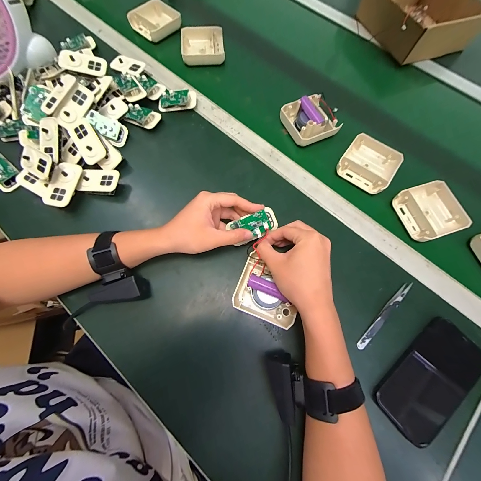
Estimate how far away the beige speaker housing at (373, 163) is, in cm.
40.9
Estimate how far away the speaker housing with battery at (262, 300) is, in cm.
32.3
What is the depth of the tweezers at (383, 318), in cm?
32.8
